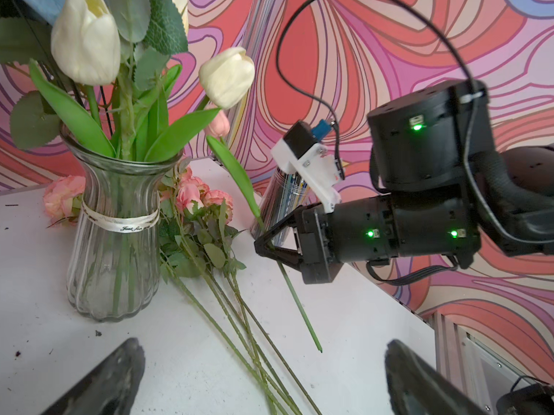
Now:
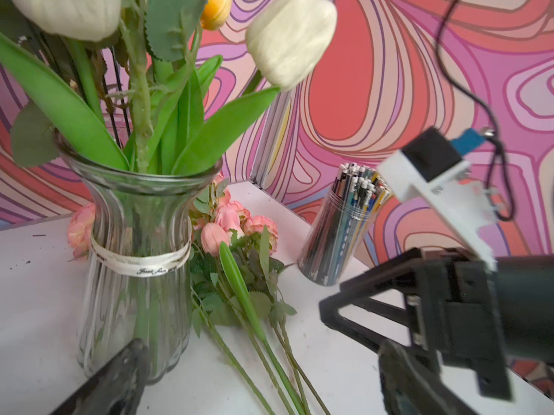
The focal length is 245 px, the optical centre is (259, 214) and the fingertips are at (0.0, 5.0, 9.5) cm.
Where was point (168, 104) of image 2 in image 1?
[143, 113]
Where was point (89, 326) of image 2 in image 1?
[79, 273]
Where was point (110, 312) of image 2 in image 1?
[97, 261]
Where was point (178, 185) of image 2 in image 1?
[151, 168]
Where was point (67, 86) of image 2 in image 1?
[80, 106]
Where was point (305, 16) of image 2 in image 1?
[235, 71]
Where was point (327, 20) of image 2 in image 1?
[248, 74]
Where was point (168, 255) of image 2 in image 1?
[143, 217]
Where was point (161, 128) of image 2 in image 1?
[138, 127]
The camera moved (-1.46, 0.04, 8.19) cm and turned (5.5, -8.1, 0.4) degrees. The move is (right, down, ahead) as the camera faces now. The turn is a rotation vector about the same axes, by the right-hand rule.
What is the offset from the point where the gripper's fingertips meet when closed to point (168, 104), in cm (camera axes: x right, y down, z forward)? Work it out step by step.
Match in image 1: (143, 113)
Lens distortion: small
Corrected for the turn = (143, 113) rotated by (-5.5, 8.1, -0.4) degrees = (185, 145)
Disparity in y = 145 - 104 = 41 px
Pixels from centre = 145 - 214 = -69 px
Depth = (focal length · move down - pixels from centre · move ahead) / disparity = (245 · 0.04 - (-69) · 8.19) / 41 = (9.8 - (-565.11)) / 41 = 574.91 / 41 = 14.0 cm
Right of the camera ≈ -5.2 cm
Down from the camera ≈ -5.9 cm
Offset = (right, down, depth) - fingertips = (-5.2, -5.9, 14.0) - (0.0, 5.0, 9.5) = (-5.2, -10.9, 4.5) cm
Would the fingertips close on that exact spot? no
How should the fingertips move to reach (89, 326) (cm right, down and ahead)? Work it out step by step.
Match in image 1: (79, 273)
Lens distortion: small
Corrected for the turn = (79, 273) rotated by (-5.5, 8.1, -0.4) degrees = (124, 293)
Disparity in x = 124 - 89 = 35 px
Pixels from centre = 124 - 259 = -135 px
Depth = (focal length · move right - pixels from centre · move ahead) / disparity = (245 · (-1.46) - (-135) · 8.19) / 35 = (-357.7 - (-1105.65)) / 35 = 747.95 / 35 = 21.4 cm
Right of the camera ≈ -14.9 cm
Down from the camera ≈ 9.2 cm
Offset = (right, down, depth) - fingertips = (-14.9, 9.2, 21.4) - (0.0, 5.0, 9.5) = (-14.9, 4.2, 11.9) cm
Would the fingertips close on that exact spot? no
